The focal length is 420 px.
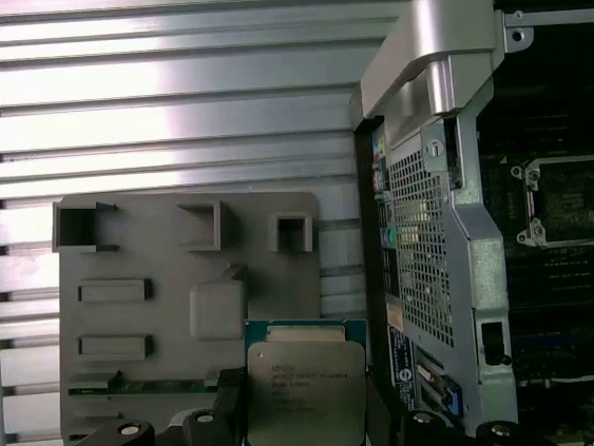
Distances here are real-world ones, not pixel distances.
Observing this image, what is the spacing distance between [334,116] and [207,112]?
0.364 ft

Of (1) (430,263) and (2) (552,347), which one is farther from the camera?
(2) (552,347)

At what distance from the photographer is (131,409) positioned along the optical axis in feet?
1.121

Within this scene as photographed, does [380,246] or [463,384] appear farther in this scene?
[380,246]

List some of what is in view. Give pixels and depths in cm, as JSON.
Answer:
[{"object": "grey fixture block", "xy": [146, 260], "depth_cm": 34.7}, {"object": "cpu", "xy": [305, 391], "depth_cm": 15.0}]

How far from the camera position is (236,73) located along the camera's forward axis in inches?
14.25

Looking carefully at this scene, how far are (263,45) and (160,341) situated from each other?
0.881 feet

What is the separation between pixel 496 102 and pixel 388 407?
1.020 feet

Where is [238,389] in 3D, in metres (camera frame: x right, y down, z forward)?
(-0.019, 0.055, 0.137)

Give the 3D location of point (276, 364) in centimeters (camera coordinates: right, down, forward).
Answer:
(-0.7, 5.1, 15.0)

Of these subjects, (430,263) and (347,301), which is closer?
(430,263)

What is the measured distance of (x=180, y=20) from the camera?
0.360 m

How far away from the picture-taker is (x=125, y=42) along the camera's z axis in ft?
1.168

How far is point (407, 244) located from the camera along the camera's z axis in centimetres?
28.5

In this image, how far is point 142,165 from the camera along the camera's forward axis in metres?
0.355

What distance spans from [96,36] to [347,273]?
30.1 centimetres

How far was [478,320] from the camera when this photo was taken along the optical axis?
0.197m

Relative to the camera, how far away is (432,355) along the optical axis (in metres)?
0.256
